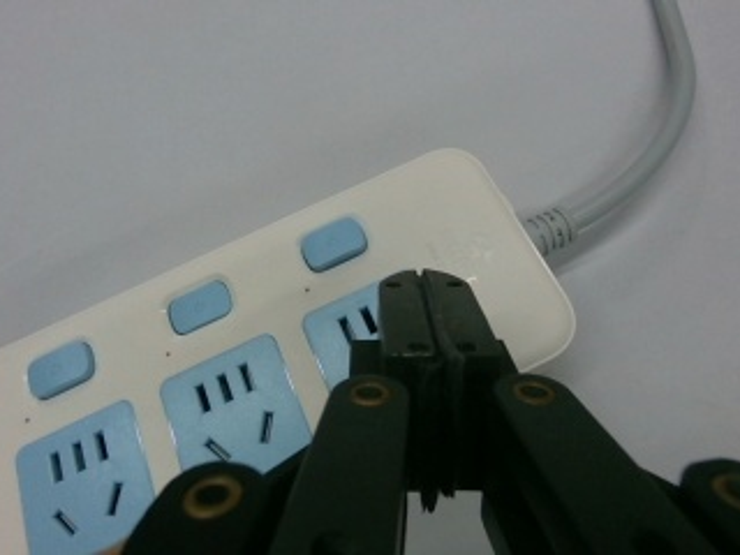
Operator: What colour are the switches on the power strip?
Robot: Light blue
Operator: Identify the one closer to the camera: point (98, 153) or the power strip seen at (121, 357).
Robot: It looks like the power strip seen at (121, 357) is nearer.
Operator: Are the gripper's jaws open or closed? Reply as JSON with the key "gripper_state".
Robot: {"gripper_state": "closed"}
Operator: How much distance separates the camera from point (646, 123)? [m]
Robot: 0.180 metres.
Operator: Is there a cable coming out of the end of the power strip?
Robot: Yes, there is.
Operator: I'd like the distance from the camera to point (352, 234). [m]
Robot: Point (352, 234) sits about 0.144 metres away.
